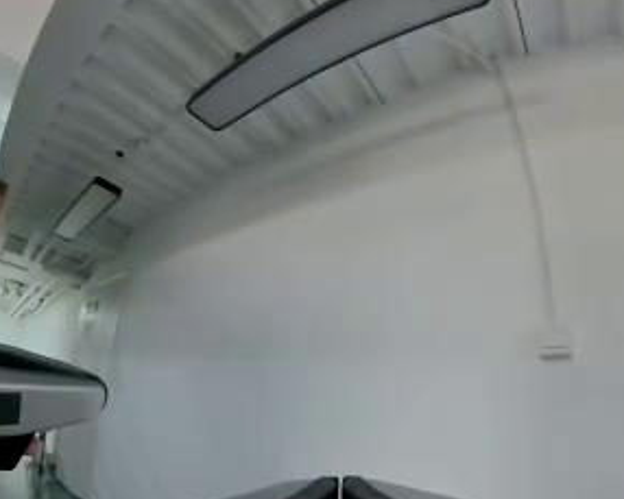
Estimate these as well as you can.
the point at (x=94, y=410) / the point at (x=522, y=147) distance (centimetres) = 134.9
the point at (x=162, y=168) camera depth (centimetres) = 238.0
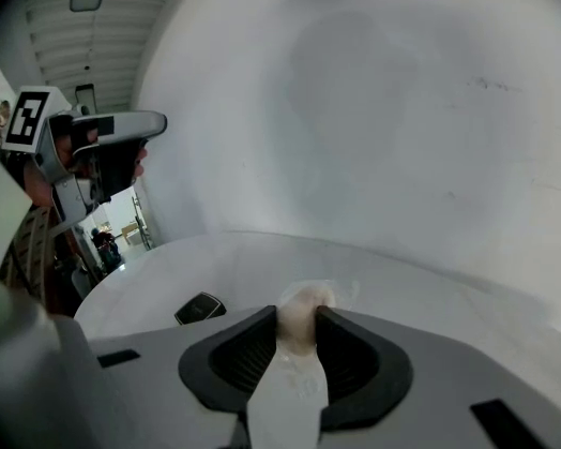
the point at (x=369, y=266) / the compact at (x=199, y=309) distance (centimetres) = 31.3
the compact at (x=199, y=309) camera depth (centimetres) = 23.3
